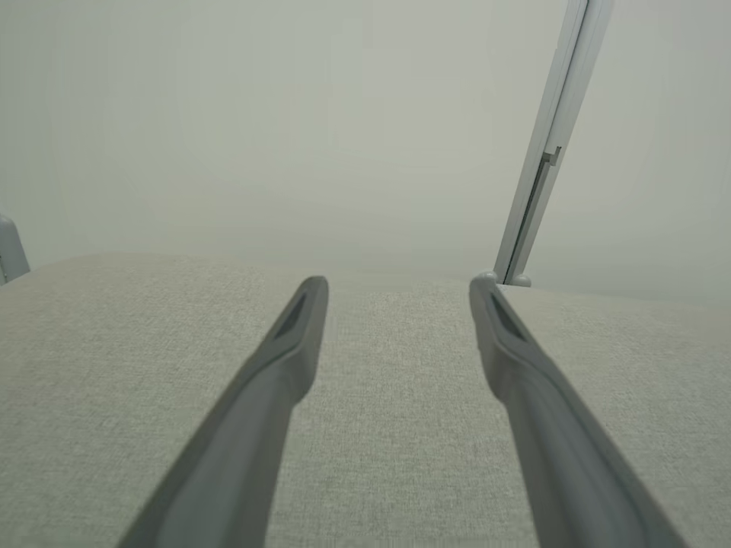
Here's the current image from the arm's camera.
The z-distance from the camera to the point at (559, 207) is 66.6 cm.
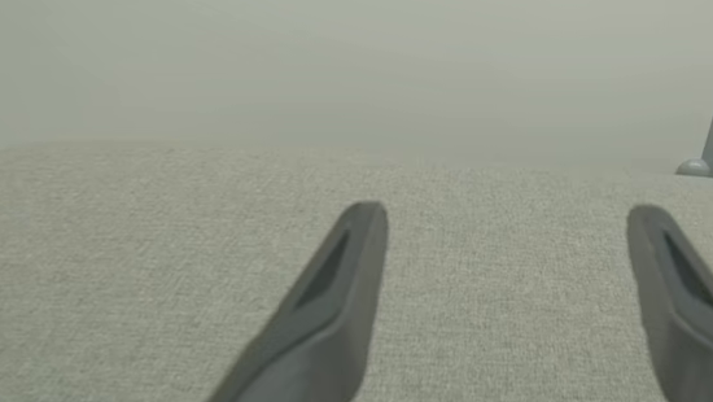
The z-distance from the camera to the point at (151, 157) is 46.4 cm.
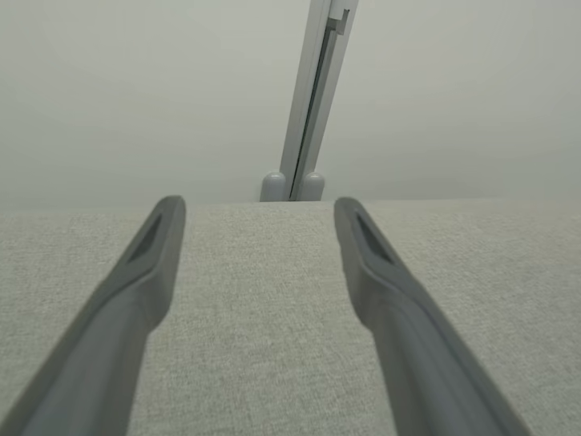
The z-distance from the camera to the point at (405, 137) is 67.3 cm.
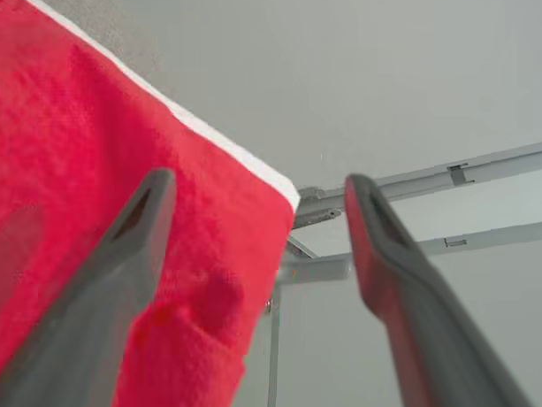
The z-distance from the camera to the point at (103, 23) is 25.1 cm.
